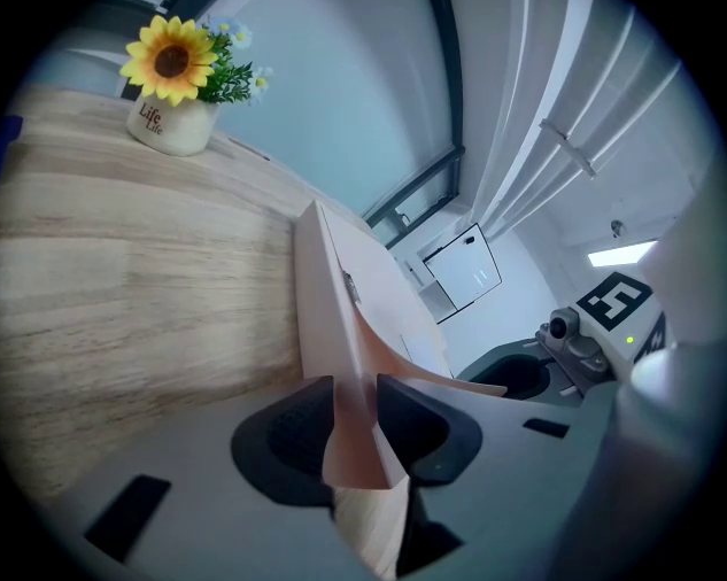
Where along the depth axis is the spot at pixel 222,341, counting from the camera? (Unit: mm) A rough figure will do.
92 mm

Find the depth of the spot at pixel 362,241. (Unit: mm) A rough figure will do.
258 mm

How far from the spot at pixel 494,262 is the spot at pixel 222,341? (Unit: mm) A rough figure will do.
3021 mm

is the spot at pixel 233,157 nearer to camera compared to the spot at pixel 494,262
yes

